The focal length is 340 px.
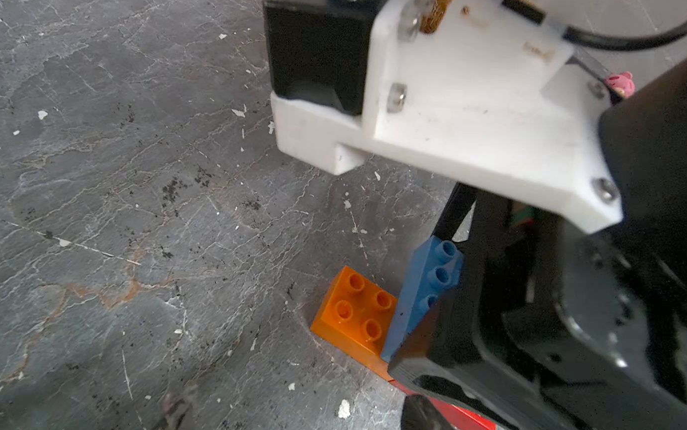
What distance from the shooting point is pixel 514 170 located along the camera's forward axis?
8.2cm

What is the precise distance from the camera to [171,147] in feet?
0.640

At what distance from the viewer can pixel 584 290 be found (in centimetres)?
7.7

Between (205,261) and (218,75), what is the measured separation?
14.1 centimetres

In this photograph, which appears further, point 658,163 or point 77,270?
point 77,270

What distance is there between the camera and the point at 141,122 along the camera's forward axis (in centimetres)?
19.6

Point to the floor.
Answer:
(82, 156)

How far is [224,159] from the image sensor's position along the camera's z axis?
20.6 centimetres

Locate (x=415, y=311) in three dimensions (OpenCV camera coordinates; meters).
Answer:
(0.031, 0.041, 0.155)

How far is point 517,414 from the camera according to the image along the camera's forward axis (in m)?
0.091

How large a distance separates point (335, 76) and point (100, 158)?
0.158m

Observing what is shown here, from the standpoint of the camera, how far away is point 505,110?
0.301 ft

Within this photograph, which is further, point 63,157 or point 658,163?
point 63,157

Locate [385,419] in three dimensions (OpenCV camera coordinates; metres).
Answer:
(0.020, 0.094, 0.165)

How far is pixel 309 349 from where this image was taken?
6.57 inches

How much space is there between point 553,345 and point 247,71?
25.1 centimetres

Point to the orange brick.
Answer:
(358, 311)

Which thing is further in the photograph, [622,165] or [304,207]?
[304,207]

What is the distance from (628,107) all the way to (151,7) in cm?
29.9
